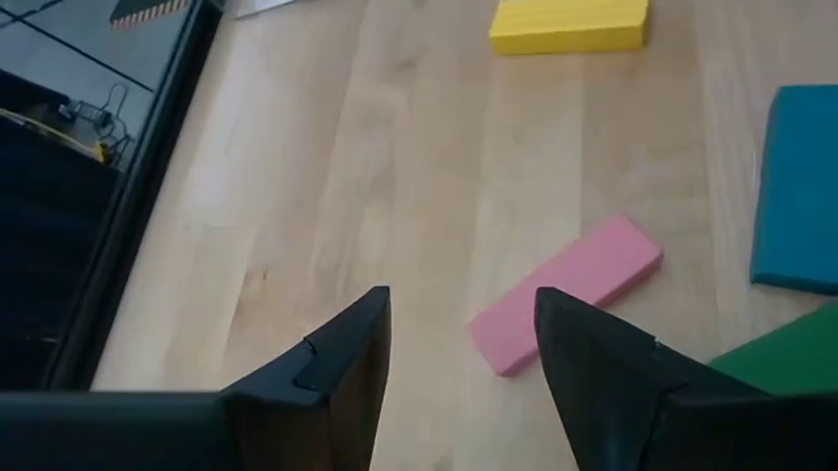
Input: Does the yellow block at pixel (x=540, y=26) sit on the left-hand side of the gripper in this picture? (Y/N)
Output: N
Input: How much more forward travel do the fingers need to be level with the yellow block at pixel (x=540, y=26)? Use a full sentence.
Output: For the fingertips to be even with the yellow block at pixel (x=540, y=26), the arm must advance 13.3 cm.
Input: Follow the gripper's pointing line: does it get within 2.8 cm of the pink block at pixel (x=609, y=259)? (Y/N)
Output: N
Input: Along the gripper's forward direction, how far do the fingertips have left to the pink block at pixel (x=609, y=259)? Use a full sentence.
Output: The remaining forward travel before the fingers are even with the pink block at pixel (x=609, y=259) is 5.0 cm.
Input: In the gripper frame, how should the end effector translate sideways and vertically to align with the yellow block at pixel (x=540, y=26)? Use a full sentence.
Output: To center the yellow block at pixel (x=540, y=26) on the tool axis, the gripper moves 4.7 cm to the right and 8.3 cm up.
